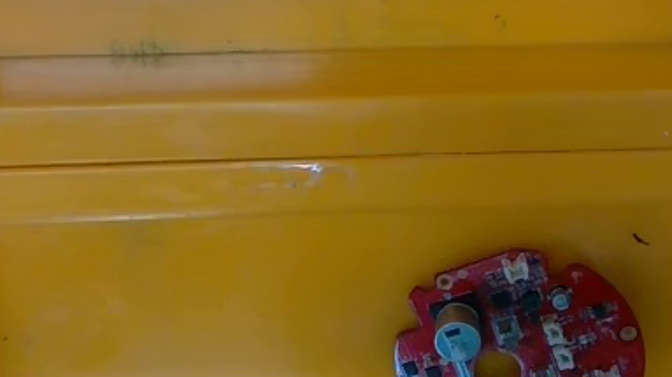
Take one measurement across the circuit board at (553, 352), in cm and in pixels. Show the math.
Actual size ≈ 9.2 cm
Edge pixels: (398, 372), (643, 342)
Size in pixels = √((643 − 398)² + (372 − 342)²) = 247 px
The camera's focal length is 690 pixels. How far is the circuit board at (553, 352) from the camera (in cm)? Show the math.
Distance from the camera = focal length × actual size ÷ size in pixels = 690 × 9.2 ÷ 247 = 25.7 cm
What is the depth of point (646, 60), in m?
0.22
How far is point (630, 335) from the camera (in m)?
0.25
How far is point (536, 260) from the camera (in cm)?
24.8
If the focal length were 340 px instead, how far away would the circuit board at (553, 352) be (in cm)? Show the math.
Distance from the camera = focal length × actual size ÷ size in pixels = 340 × 9.2 ÷ 247 = 12.7 cm
